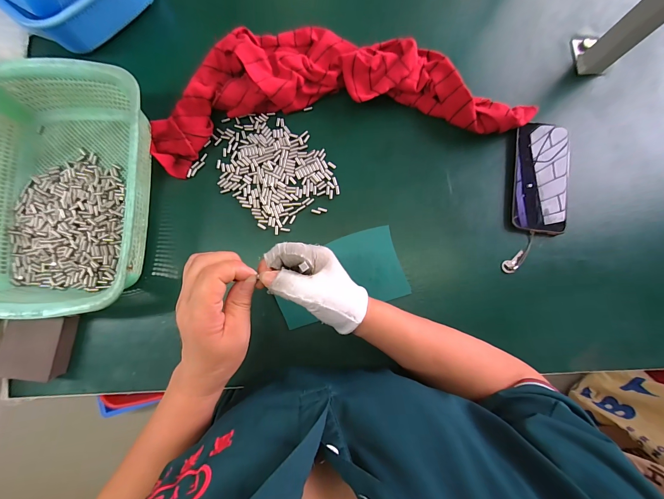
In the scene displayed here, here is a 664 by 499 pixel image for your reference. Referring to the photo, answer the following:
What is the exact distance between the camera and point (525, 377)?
315 mm

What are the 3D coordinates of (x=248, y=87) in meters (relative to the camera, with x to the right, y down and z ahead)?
(-0.114, -0.221, 0.405)

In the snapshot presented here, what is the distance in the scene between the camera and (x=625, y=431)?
2.649 ft

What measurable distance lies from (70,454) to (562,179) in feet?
5.99

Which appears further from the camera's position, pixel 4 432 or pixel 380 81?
pixel 4 432

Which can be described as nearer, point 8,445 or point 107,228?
point 107,228

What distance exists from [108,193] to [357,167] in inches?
13.58

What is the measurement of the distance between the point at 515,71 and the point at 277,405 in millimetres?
577

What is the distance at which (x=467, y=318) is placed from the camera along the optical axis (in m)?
0.40

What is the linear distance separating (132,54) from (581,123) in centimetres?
71.5

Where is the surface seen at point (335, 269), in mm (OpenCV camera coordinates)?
(3, 20, 294)

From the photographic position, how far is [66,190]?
1.313ft

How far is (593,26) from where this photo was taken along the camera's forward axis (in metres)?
0.46

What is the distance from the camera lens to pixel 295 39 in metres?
0.43

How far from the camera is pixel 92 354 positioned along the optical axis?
38.8 centimetres

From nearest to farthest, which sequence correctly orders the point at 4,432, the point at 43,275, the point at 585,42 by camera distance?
1. the point at 43,275
2. the point at 585,42
3. the point at 4,432

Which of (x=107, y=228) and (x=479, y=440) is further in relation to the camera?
(x=107, y=228)

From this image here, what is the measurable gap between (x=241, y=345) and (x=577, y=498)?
0.853ft

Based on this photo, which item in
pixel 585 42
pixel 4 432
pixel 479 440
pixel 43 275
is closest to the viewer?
pixel 479 440

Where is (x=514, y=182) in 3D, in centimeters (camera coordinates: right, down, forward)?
(25.7, -9.5, 41.8)

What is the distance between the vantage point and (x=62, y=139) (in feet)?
1.37

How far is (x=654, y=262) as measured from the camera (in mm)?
423

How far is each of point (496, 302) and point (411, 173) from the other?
213 mm
